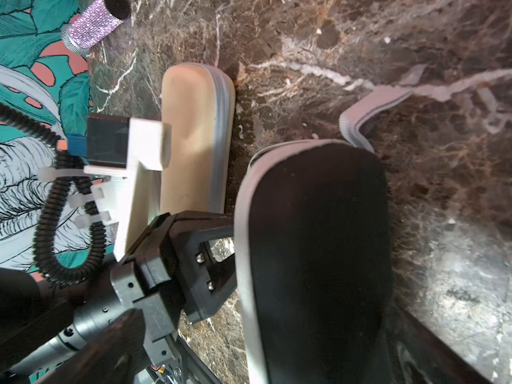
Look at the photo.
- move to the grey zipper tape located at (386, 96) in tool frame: 3 in right; 3 in up; 3 in forward.
